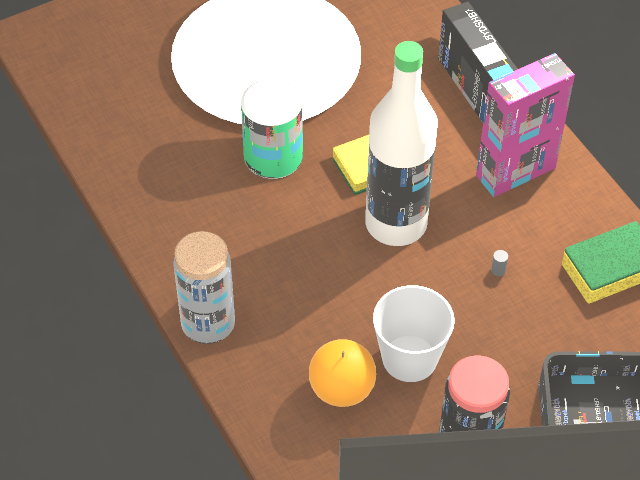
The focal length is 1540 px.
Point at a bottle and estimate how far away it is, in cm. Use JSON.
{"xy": [401, 155], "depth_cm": 171.2}
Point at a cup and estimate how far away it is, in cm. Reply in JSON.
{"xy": [412, 330], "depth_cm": 176.5}
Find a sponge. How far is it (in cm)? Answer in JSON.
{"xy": [605, 262], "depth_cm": 179.8}
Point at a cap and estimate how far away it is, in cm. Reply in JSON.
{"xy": [499, 263], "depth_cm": 180.5}
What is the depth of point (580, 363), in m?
1.721
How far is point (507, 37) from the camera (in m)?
3.000
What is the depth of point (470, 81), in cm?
195.5
